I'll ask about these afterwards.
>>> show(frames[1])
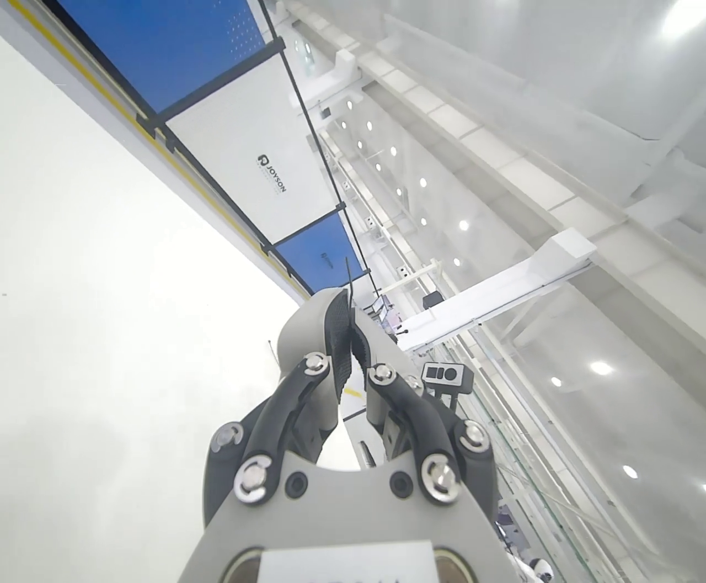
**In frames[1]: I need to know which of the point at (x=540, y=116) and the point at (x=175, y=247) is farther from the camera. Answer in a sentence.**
The point at (x=540, y=116) is the more distant one.

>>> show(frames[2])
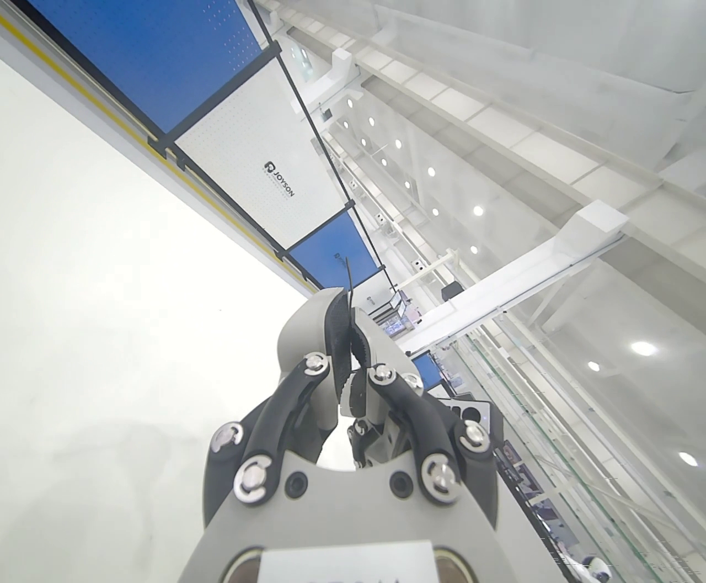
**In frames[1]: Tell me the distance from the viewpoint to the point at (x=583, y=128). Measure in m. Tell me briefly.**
Around 2.57 m.

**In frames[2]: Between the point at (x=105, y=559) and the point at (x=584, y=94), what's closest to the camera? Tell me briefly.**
Looks like the point at (x=105, y=559).

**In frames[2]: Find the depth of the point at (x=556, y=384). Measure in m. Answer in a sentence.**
The point at (x=556, y=384) sits about 4.65 m away.

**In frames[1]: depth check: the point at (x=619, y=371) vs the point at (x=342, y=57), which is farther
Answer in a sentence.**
The more distant is the point at (x=342, y=57).

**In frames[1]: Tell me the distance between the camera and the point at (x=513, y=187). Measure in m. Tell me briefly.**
Maybe 3.24 m.

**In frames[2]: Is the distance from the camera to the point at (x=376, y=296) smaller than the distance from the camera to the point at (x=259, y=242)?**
No.

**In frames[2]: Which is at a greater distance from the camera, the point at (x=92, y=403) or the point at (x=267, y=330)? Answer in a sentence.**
The point at (x=267, y=330) lies farther out.

